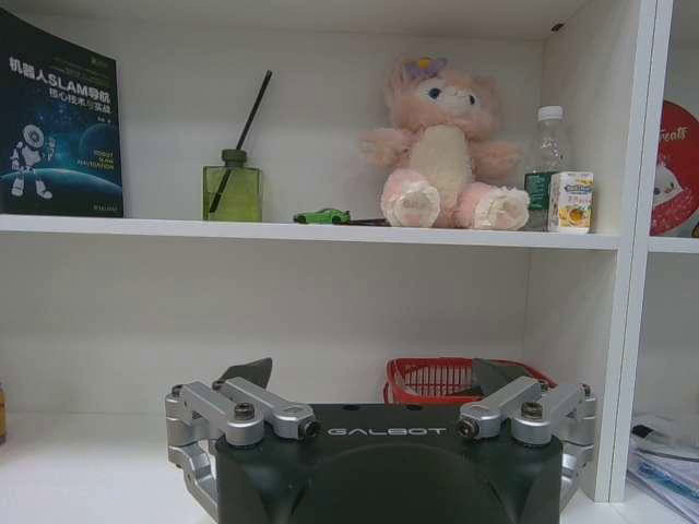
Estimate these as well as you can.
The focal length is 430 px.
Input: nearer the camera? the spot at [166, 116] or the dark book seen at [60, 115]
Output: Closer: the dark book seen at [60, 115]
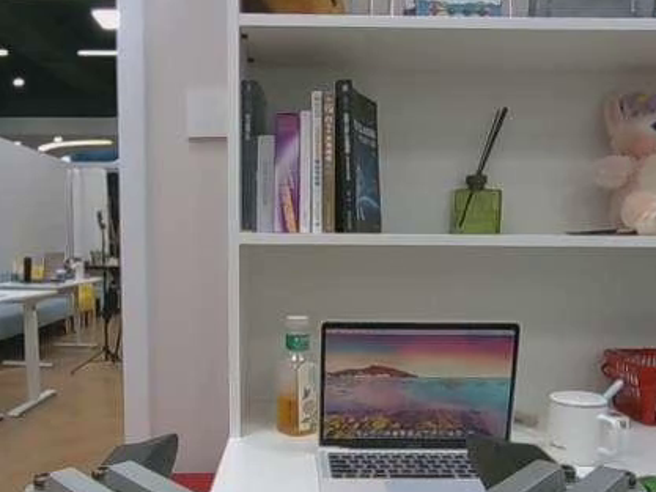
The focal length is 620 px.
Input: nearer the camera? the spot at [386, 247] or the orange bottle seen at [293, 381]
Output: Closer: the orange bottle seen at [293, 381]
